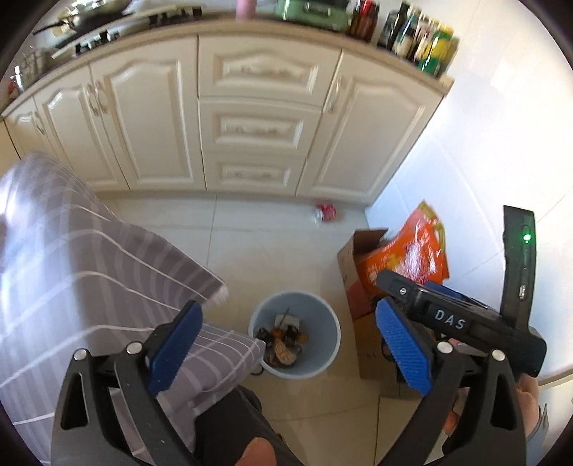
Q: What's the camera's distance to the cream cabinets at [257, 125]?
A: Maybe 26.5 inches.
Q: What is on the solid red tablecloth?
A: The tablecloth isn't solid red; it is grey with a checked pattern.
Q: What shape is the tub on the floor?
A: The tub on the floor is round.
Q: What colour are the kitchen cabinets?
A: The kitchen cabinets are cream.
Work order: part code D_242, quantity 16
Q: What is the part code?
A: D_242
